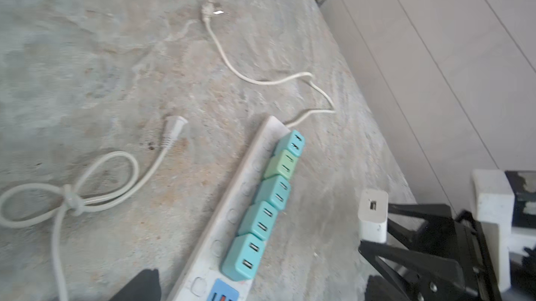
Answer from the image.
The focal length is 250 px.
How far back from the lens is the white charger block at pixel (373, 199)? Use metres. approx. 0.268 m
Lining up with the white power strip at pixel (189, 297) — what's the left/right and up/down move for the gripper? Use metres. 0.079 m left, then 0.174 m down
quick check: the white charger block at pixel (373, 199) left or right of the tool tip right
